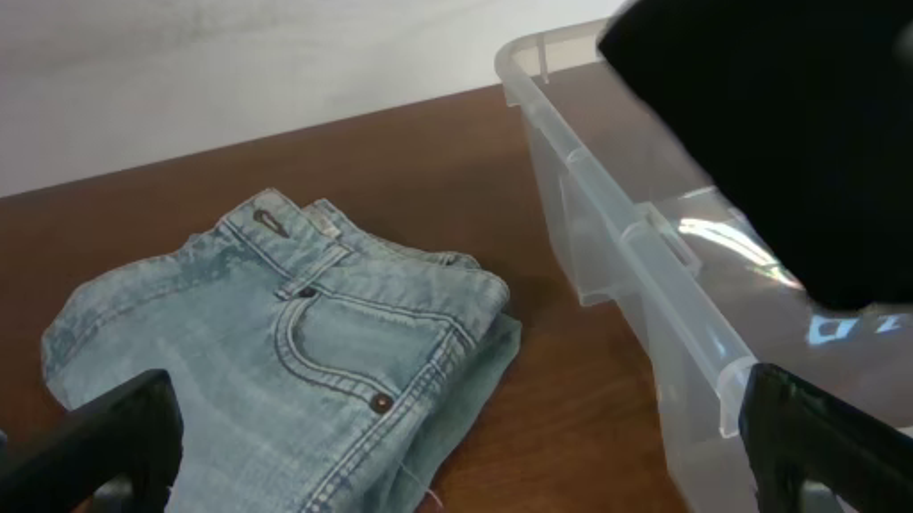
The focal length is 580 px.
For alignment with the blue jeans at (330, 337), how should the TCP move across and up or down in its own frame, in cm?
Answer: left: 7.0 cm; down: 12.7 cm
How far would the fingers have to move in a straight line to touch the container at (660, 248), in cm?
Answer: approx 11.2 cm
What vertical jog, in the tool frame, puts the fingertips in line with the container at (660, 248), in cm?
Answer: down: 2.5 cm
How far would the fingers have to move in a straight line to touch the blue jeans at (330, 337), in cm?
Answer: approx 22.0 cm
